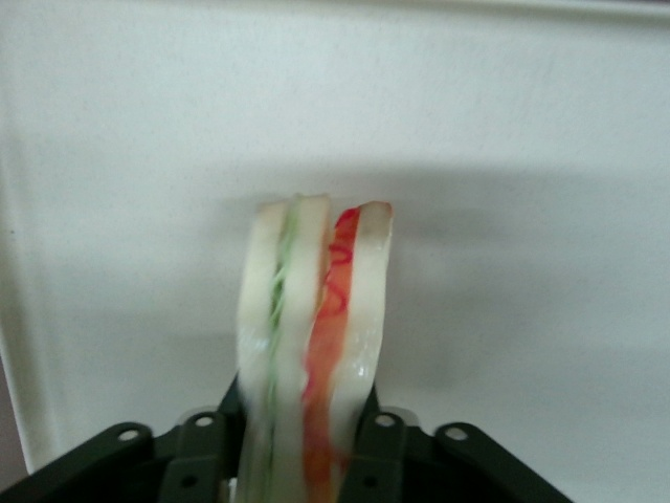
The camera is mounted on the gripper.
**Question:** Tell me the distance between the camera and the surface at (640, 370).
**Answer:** ~195 mm

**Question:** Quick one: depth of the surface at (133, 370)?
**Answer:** ~203 mm

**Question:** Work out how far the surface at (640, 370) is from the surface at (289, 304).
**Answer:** ~180 mm

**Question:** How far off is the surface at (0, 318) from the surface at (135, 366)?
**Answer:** ~67 mm

